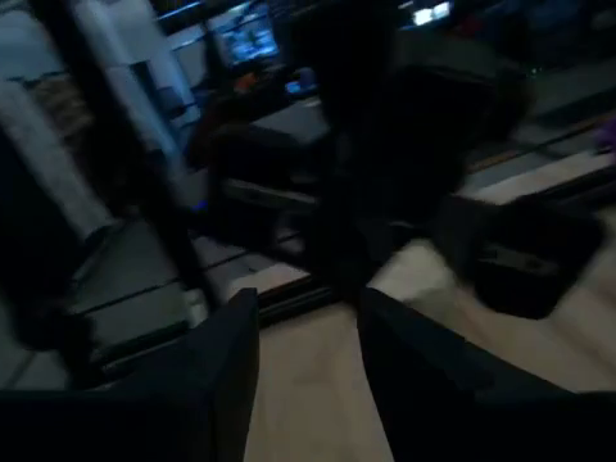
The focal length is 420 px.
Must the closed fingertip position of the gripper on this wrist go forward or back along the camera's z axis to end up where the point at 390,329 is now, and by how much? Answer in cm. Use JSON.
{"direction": "back", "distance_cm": 2.5}

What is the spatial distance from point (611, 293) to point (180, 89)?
16.074 ft

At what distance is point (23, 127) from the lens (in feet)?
11.112

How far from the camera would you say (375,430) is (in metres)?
0.444

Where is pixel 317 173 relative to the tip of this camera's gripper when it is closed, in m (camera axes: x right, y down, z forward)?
(0.003, -0.047, 0.091)

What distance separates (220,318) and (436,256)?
0.118m

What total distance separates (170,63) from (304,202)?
16.663 ft

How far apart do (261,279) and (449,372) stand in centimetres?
71.5

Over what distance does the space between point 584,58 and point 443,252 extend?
16.255 ft

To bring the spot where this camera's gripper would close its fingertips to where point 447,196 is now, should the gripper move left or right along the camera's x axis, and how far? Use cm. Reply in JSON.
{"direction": "right", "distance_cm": 6.6}

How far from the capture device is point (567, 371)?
0.440m

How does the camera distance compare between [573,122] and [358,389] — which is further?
[573,122]

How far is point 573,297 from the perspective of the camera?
1.720 feet

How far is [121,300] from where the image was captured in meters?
2.892

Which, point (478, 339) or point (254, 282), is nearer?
point (478, 339)

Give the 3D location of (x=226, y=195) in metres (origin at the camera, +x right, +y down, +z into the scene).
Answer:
(-0.042, -0.018, 0.211)

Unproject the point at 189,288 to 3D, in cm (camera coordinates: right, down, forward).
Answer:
(-17.8, 8.5, 61.0)

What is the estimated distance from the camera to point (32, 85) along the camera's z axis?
11.899ft

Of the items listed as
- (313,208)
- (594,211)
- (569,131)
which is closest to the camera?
(313,208)

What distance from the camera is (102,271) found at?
3.535 meters

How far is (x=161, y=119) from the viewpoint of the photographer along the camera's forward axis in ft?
15.628

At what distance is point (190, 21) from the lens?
4624 mm

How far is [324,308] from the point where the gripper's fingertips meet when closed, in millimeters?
558

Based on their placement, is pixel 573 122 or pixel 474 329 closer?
pixel 474 329

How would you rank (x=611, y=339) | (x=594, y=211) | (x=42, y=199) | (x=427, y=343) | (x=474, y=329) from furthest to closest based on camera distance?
(x=42, y=199) > (x=594, y=211) > (x=474, y=329) > (x=611, y=339) > (x=427, y=343)

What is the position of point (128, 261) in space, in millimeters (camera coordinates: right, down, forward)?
(-1567, 264, 3526)

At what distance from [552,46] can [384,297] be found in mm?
5244
